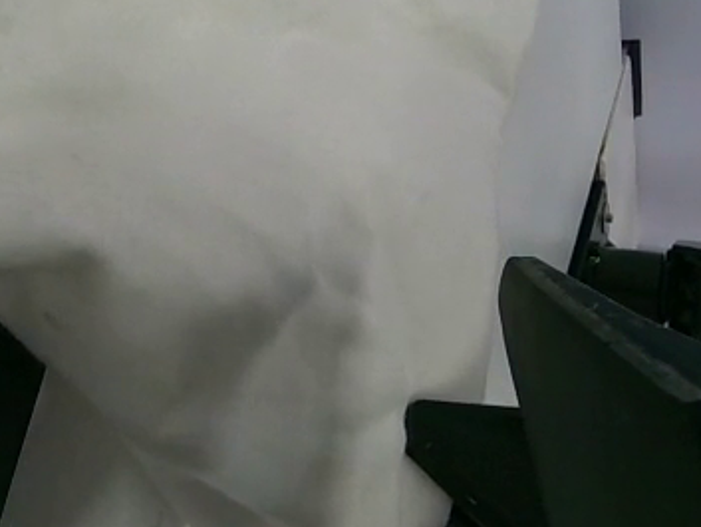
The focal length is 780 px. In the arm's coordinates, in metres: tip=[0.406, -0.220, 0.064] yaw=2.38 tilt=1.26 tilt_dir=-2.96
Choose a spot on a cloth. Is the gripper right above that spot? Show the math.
Cloth: pixel (120, 38)
Spot straight below the gripper: (247, 267)
Error right in the image ≈ -0.028 m
Error up in the image ≈ 0.041 m
Image right, in the arm's axes = (cos(yaw), sin(yaw)) = (cos(2.38), sin(2.38)) = (-0.724, 0.690)
Image up, in the arm's axes = (-sin(yaw), cos(yaw)) = (-0.690, -0.724)
Move = error right * image right + error up * image up = -0.028 * (-0.724, 0.690) + 0.041 * (-0.690, -0.724) = (-0.008, -0.049) m
Goal = tip + move = (0.406, -0.220) + (-0.008, -0.049) = (0.398, -0.269) m
Distance to move = sqrt((-0.008)^2 + (-0.049)^2) = 0.050 m
Lined up (within 0.02 m)? 0.050 >= 0.02, so no
